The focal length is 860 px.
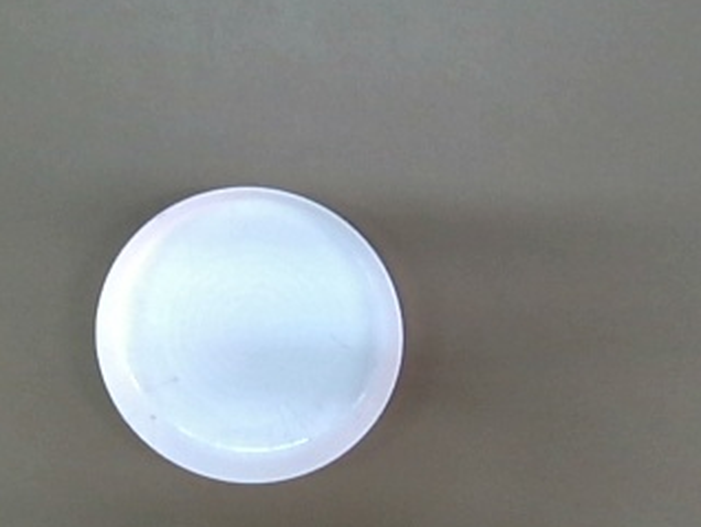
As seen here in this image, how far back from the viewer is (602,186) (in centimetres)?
51.8

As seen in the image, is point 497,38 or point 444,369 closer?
point 497,38

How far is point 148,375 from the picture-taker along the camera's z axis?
52.9 centimetres

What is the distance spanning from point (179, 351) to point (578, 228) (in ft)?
0.840

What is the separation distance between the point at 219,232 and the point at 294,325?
0.241 ft

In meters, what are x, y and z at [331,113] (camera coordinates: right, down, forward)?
(-0.011, -0.089, 0.506)

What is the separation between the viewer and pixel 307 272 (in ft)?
1.710

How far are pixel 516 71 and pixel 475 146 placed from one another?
5.0cm

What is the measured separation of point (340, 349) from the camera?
20.90 inches

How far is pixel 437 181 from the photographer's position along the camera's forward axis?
1.690 feet

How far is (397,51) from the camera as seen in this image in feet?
1.642

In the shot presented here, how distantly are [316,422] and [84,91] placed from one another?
246 millimetres

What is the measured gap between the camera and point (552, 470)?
1.808 feet

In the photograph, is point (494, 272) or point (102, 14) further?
point (494, 272)

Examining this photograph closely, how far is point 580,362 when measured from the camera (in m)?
0.538

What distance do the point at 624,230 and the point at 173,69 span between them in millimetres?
288

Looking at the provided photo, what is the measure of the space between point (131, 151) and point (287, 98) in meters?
0.099

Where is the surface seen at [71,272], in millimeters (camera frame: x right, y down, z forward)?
(-172, 5, 520)

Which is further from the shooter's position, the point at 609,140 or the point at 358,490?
the point at 358,490

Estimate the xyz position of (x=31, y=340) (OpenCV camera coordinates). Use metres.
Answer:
(-0.200, 0.048, 0.528)

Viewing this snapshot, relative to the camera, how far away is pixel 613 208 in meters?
0.520
